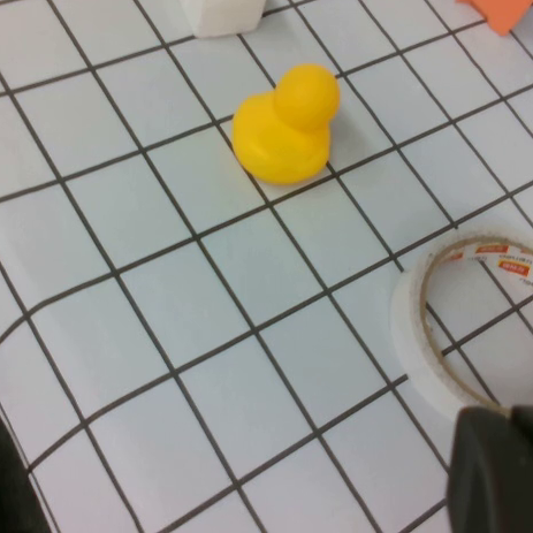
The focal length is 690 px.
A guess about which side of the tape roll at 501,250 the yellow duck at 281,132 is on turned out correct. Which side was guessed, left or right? left
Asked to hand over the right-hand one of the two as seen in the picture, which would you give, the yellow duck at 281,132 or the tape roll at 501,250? the tape roll
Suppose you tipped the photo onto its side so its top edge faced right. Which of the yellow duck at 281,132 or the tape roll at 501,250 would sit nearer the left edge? the tape roll
